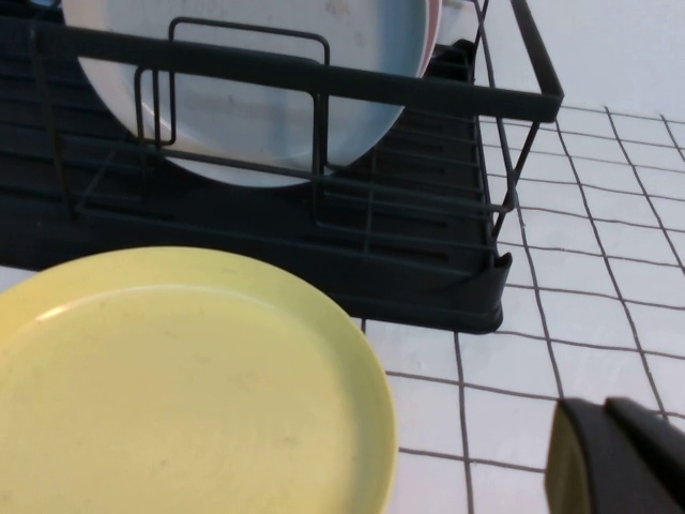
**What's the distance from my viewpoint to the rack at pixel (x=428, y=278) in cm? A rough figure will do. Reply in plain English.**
In this image, the depth of the rack at pixel (x=428, y=278) is roughly 35cm.

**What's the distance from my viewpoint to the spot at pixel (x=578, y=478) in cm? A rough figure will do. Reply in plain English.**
In this image, the depth of the spot at pixel (x=578, y=478) is roughly 10cm.

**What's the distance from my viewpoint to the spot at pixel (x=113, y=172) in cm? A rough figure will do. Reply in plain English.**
In this image, the depth of the spot at pixel (x=113, y=172) is roughly 38cm.

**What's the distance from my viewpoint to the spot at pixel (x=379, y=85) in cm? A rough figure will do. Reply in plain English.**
In this image, the depth of the spot at pixel (x=379, y=85) is roughly 26cm.

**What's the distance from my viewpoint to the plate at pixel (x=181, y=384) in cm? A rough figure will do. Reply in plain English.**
In this image, the depth of the plate at pixel (x=181, y=384) is roughly 29cm.

